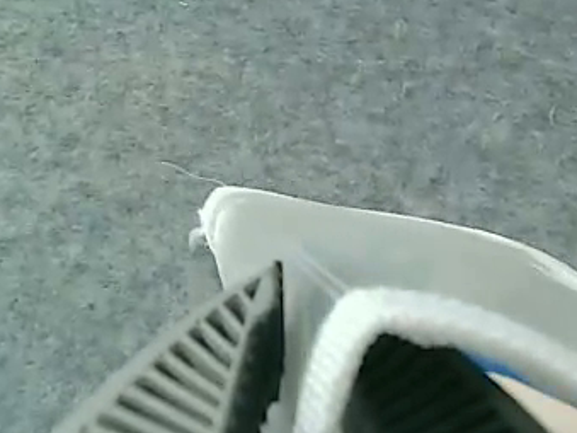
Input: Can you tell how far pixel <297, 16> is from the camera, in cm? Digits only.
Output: 36.7
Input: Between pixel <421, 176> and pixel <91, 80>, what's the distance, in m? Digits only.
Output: 0.154
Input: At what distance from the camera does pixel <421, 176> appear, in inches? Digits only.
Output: 12.1
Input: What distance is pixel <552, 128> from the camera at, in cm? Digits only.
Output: 31.3
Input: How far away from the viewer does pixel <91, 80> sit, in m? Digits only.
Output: 0.352
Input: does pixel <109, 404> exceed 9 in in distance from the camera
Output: Nope
